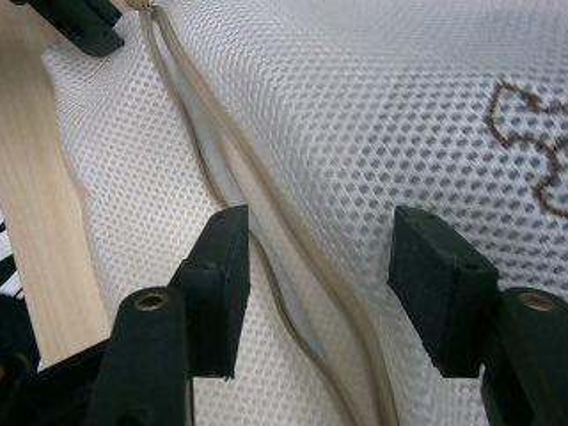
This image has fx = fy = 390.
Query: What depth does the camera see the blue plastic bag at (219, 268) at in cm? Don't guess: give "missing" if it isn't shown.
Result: missing
